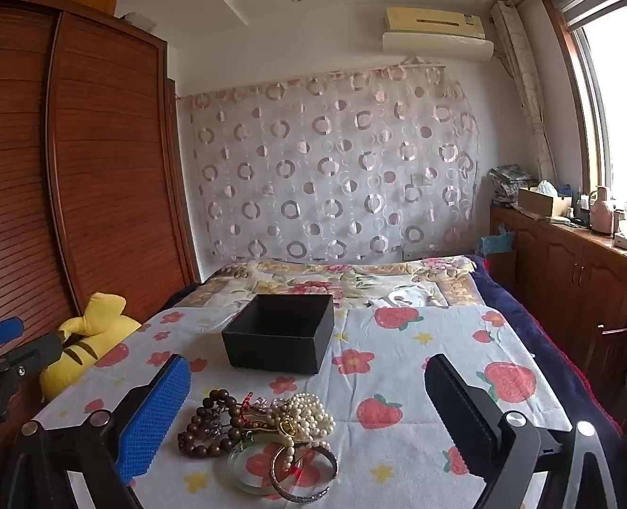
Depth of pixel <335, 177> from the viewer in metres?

~2.14m

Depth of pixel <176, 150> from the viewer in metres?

~2.10m

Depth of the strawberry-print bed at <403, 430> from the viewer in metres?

~0.24m

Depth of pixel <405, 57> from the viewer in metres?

~1.79m

